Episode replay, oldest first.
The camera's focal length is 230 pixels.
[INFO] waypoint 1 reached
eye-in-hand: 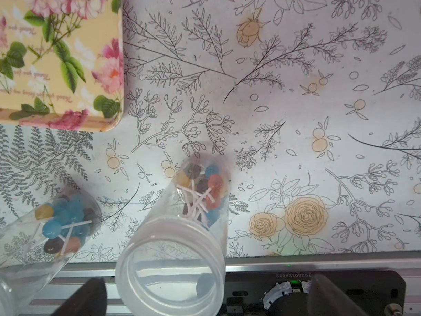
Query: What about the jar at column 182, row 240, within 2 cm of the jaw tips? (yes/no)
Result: No.
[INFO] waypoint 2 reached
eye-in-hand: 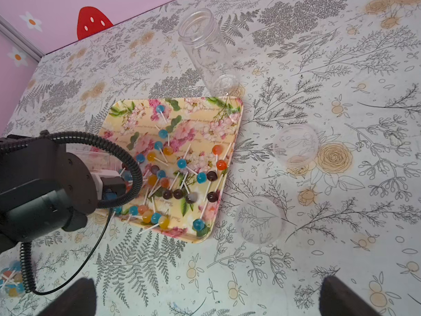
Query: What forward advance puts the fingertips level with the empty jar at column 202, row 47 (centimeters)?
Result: 28.3 cm.
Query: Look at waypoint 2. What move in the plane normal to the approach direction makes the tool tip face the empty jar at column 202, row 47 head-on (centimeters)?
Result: 0.7 cm left / 7.5 cm up.
